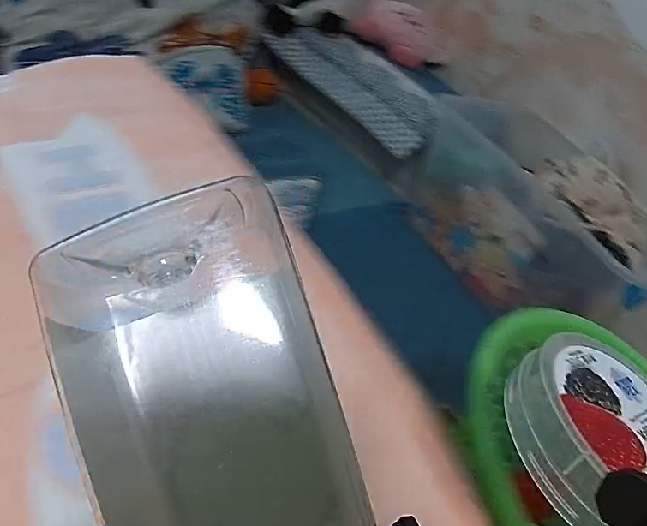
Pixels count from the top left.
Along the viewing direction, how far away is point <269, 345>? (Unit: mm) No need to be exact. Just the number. 91
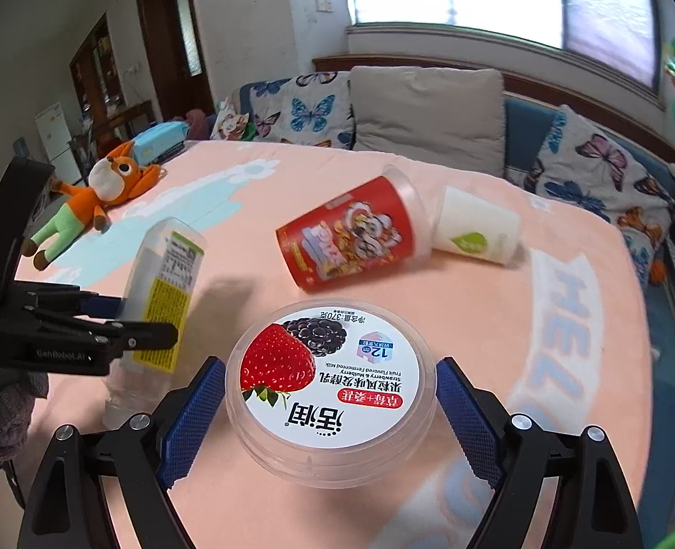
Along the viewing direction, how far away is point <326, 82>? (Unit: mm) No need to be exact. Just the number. 1050
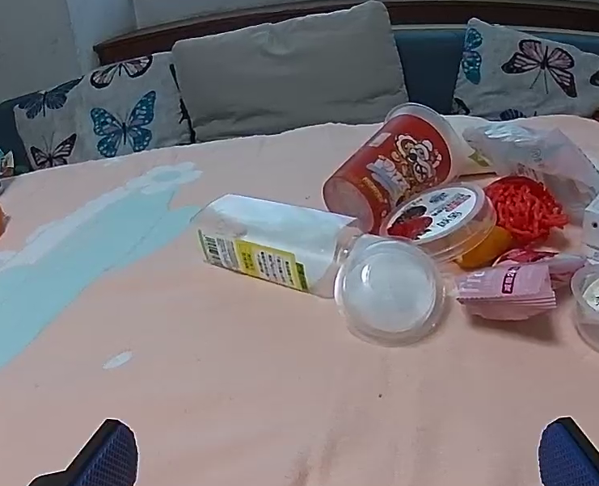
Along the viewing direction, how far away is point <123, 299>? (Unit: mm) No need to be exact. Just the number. 386
